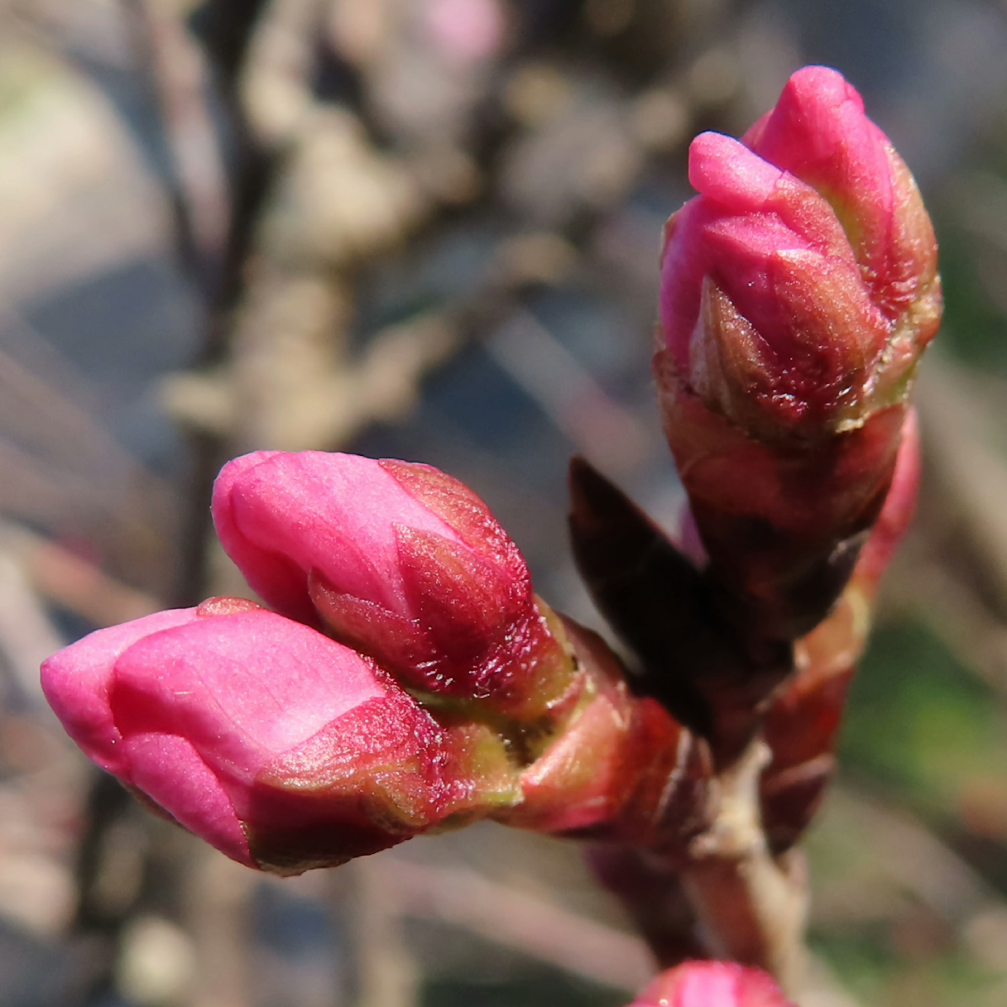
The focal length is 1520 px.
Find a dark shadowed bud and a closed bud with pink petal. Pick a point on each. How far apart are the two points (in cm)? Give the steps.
Dark shadowed bud: pixel (830, 671), depth ≈ 4.3 cm
Closed bud with pink petal: pixel (268, 735), depth ≈ 3.1 cm
Difference across the image ≈ 1.4 cm
Depth difference = 4.3 − 3.1 = 1.2 cm
Distance = √(difference across the image² + depth difference²) = √(1.4² + 1.2²) = 1.8 cm
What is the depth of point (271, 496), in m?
0.032
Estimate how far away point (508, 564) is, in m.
0.034
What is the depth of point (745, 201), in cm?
3.3
